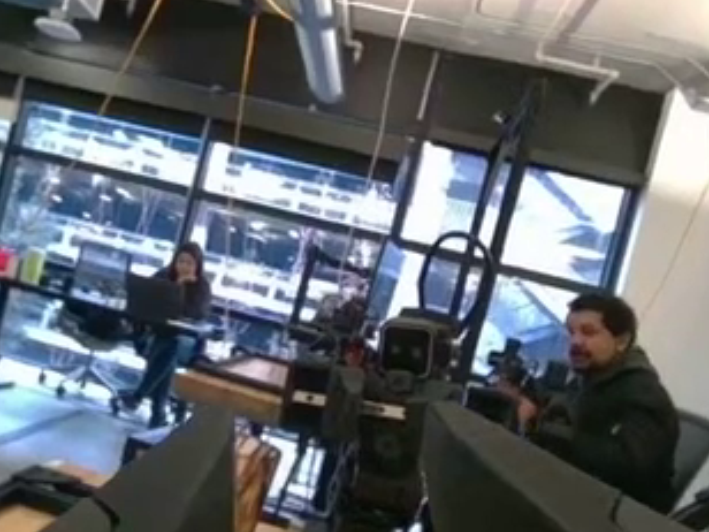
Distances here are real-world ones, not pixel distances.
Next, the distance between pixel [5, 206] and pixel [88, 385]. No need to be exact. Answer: 134 centimeters
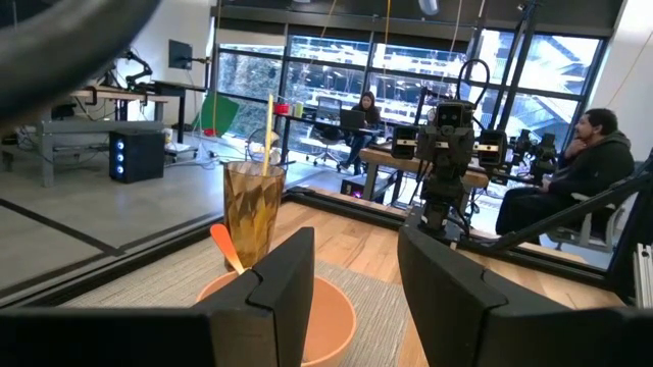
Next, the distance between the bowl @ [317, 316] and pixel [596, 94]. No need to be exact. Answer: 458 centimeters
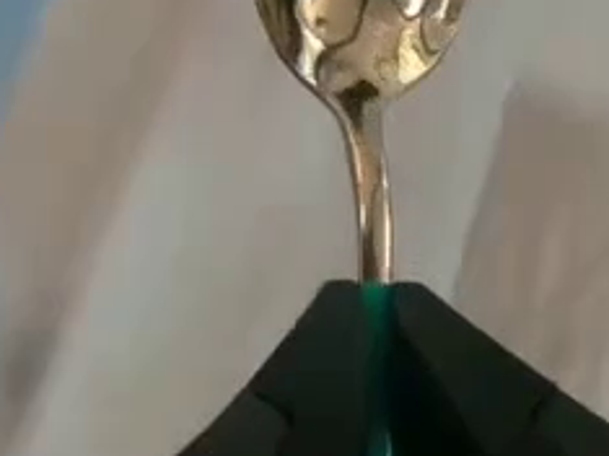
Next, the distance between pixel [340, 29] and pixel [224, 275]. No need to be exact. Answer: 10 centimeters
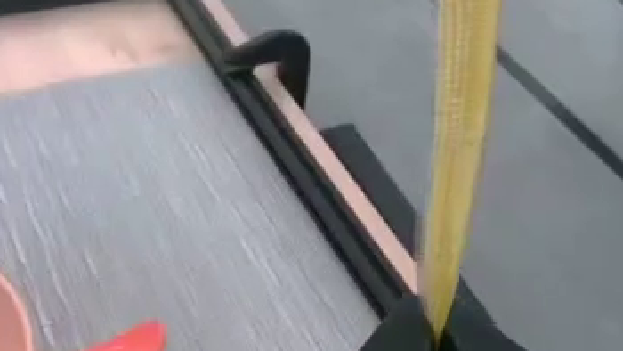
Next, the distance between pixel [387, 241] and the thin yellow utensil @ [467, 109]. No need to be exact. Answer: 30 centimeters
